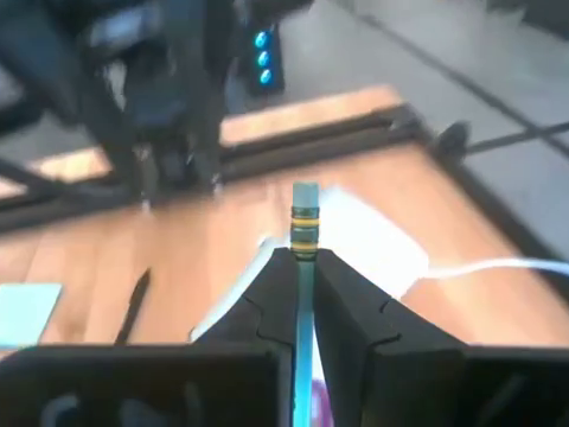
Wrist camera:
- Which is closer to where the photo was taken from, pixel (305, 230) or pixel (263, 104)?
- Pixel (305, 230)
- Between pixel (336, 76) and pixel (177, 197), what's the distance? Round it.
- Around 217 cm
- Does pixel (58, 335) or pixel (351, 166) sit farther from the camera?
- Pixel (351, 166)
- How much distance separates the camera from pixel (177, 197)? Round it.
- Around 56 cm
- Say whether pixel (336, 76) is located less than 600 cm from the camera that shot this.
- Yep
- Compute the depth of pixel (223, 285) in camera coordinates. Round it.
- Around 44 cm
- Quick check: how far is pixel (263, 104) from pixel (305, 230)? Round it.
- Around 235 cm
